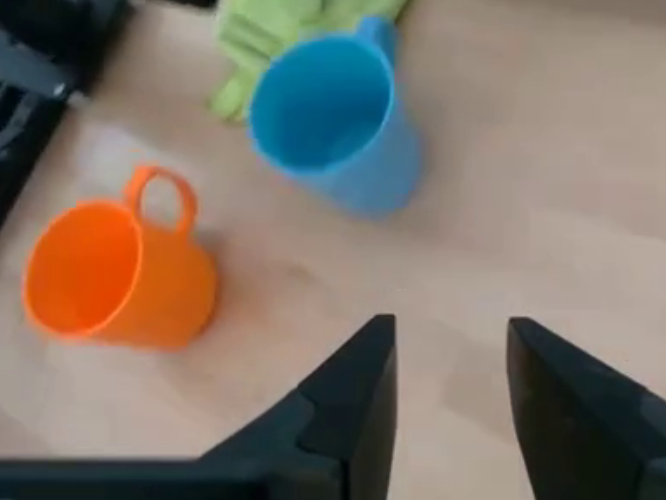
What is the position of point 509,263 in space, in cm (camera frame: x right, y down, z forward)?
(11.4, 0.9, 35.1)

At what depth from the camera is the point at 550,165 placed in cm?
35.5

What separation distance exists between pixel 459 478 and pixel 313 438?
0.30 meters

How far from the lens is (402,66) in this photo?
1.373 ft

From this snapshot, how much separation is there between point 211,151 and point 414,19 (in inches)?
7.52

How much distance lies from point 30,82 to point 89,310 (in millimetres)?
242

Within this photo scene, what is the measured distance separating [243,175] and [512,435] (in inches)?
10.78

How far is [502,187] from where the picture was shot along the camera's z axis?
0.36 m

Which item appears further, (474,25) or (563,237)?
(474,25)

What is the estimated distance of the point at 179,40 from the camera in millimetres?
514

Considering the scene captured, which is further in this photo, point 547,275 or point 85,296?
point 85,296

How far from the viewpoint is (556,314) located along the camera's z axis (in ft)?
1.09

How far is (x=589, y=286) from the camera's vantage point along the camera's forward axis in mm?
327

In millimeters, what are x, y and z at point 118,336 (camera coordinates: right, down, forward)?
(-128, 52, 361)

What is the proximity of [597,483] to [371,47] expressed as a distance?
29.2cm

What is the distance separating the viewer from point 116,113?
519 millimetres

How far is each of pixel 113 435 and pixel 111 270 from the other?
0.12 metres

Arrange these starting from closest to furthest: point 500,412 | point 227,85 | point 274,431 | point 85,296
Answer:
point 274,431 → point 500,412 → point 85,296 → point 227,85

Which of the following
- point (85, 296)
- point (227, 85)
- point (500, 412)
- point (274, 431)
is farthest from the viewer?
point (227, 85)

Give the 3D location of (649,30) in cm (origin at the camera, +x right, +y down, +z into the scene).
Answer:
(21.3, -14.9, 35.0)

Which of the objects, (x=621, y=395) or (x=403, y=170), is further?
(x=403, y=170)

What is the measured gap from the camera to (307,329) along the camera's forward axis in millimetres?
395

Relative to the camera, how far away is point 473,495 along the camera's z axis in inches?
12.82
